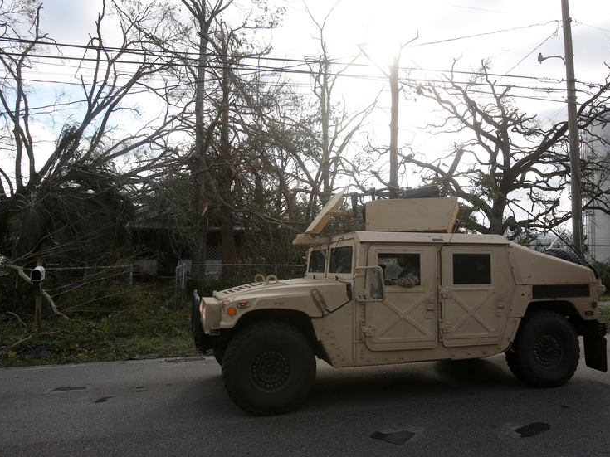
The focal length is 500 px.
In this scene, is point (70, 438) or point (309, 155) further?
point (309, 155)

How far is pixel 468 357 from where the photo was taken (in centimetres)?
571

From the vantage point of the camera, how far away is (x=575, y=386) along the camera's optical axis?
611 centimetres

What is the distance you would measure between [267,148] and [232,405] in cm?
963

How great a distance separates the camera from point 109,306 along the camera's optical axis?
11.5 m

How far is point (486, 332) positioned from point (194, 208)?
10.2 m

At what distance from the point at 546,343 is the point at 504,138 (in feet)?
53.6

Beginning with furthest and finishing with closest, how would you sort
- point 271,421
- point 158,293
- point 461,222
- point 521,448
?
point 461,222 > point 158,293 > point 271,421 > point 521,448

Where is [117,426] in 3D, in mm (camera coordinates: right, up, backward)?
(-1819, -1933, -4982)

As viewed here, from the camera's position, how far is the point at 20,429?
500 cm

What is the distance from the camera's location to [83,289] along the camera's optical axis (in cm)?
1149

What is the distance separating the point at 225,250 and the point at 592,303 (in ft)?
36.6

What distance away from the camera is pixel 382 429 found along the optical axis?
4730 mm

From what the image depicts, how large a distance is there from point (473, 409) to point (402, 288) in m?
1.51

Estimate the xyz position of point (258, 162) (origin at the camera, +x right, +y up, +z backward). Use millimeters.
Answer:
(-1323, 1883, -14374)

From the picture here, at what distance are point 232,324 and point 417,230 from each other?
2526mm

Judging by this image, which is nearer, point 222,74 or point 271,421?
point 271,421

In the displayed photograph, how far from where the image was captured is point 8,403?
19.5 feet

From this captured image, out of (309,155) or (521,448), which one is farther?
(309,155)

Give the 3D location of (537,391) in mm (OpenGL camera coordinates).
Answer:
(2831, -1995, -5839)

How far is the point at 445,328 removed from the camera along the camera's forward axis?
221 inches

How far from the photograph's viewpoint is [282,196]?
1497cm

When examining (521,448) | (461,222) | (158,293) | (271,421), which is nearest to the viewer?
(521,448)
